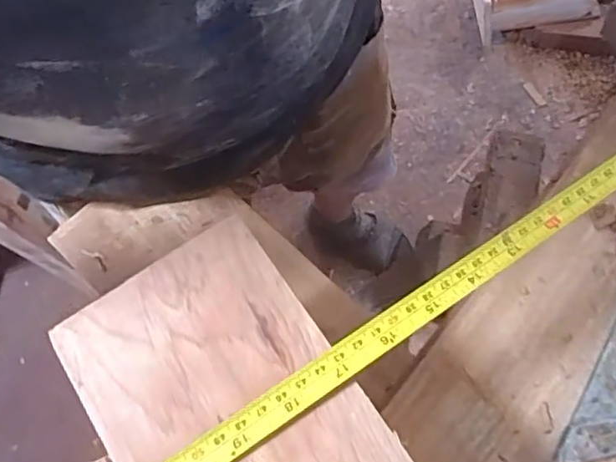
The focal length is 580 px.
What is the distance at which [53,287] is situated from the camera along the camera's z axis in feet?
4.15

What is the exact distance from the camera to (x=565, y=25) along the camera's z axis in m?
1.32

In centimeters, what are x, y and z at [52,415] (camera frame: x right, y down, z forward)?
(-47.2, 33.7, 116.9)

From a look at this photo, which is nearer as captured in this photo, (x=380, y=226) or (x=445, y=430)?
(x=445, y=430)

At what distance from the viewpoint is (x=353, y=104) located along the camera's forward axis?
0.53 m

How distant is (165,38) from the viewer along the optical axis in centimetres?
23.7

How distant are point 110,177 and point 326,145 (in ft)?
0.67

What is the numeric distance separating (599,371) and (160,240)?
1.064ft

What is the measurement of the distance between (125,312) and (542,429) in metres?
0.25

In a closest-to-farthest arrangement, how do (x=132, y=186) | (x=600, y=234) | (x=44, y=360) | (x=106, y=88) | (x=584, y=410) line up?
(x=106, y=88), (x=584, y=410), (x=600, y=234), (x=132, y=186), (x=44, y=360)

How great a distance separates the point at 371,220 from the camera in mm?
1234

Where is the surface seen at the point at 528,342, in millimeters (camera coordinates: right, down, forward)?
(141, 70, 367)

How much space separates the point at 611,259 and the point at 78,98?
34.0 centimetres

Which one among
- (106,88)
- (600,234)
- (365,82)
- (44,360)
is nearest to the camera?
(106,88)

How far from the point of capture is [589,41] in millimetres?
1278

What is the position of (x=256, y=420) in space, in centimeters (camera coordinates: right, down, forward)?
(-2.1, 8.1, 26.3)

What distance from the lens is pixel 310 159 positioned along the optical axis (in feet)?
1.84

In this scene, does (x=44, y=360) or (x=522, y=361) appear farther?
(x=44, y=360)

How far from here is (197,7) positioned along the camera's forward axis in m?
0.24

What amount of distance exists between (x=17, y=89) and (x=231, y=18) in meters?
0.09

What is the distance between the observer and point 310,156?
1.837 feet

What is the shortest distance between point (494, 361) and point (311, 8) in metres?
0.24

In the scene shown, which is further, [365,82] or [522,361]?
[365,82]
